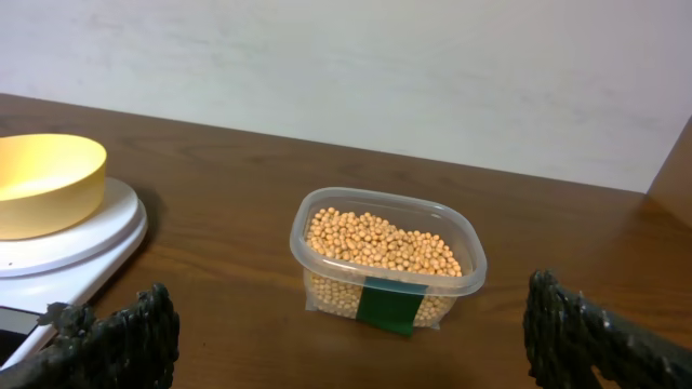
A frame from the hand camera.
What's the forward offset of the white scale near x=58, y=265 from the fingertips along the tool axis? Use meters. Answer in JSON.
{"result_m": 0.147}
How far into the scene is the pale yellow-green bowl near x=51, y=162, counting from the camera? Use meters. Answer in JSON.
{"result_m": 0.330}
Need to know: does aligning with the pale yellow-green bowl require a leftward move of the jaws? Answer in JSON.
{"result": true}
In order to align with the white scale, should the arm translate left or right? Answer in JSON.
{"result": "left"}
